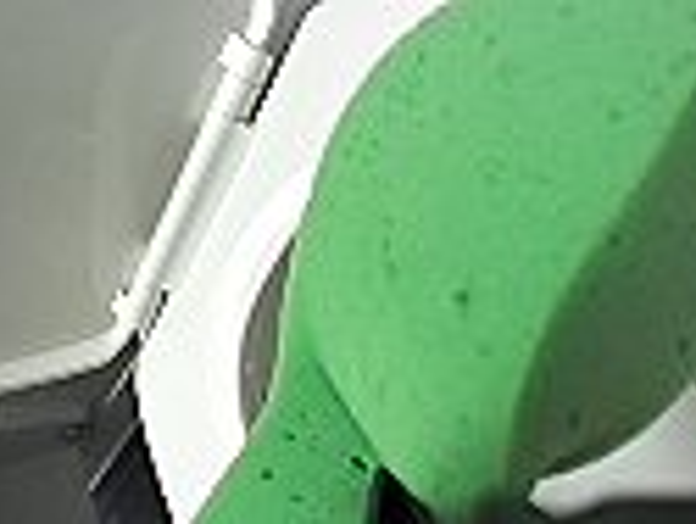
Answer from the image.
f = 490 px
How far from the camera would you say pixel (164, 387) is?
=> Around 0.346 m.
What distance is pixel (52, 164) from the camera at?
=> About 0.286 m from the camera.
Are the camera and pixel (175, 25) separated by more than 0.4 m? (yes/no)
=> No.
